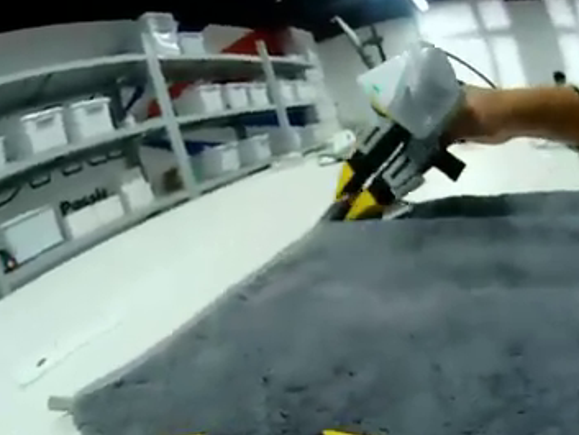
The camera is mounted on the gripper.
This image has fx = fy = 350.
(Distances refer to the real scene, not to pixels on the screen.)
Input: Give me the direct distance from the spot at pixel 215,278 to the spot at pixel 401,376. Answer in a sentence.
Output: From the spot at pixel 215,278 to the spot at pixel 401,376 it is 0.25 m.
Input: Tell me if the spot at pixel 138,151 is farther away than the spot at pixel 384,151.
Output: yep
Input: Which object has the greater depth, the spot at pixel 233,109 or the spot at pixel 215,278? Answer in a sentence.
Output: Of the spot at pixel 233,109 and the spot at pixel 215,278, the one farther from the camera is the spot at pixel 233,109.
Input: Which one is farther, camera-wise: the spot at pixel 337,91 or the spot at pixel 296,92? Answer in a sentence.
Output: In this photo, of the spot at pixel 337,91 and the spot at pixel 296,92, the more distant one is the spot at pixel 337,91.
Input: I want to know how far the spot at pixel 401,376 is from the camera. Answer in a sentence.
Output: The camera is separated from the spot at pixel 401,376 by 0.12 m.
